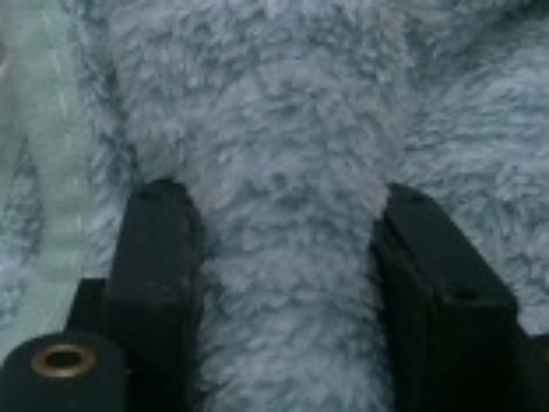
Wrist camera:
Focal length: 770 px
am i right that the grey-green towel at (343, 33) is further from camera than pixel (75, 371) yes
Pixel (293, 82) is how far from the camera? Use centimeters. 9.2 cm
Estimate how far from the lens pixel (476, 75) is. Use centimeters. 12.5 cm
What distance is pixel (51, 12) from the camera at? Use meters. 0.107 m
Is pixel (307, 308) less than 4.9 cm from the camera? no
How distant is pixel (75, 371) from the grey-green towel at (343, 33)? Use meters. 0.053 m
